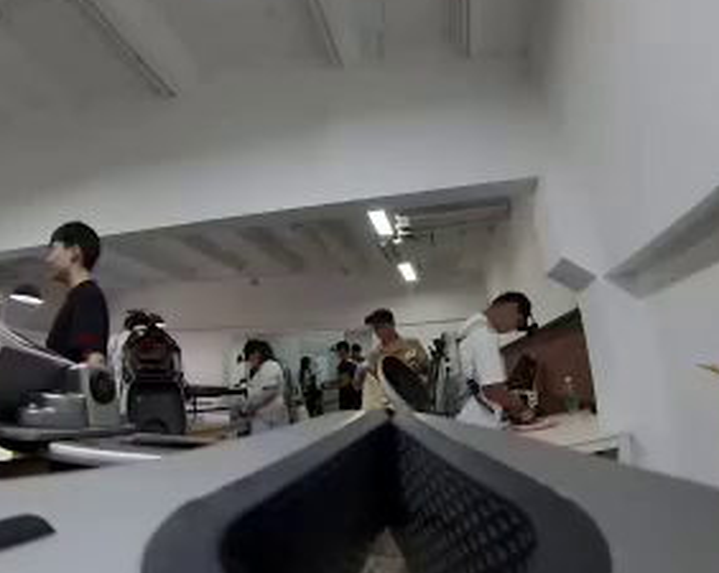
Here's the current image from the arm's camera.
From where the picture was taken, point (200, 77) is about 279 cm away.
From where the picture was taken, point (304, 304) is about 560 cm away.
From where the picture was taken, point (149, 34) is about 227 cm away.
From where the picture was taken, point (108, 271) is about 569 cm away.
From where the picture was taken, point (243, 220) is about 253 cm away.
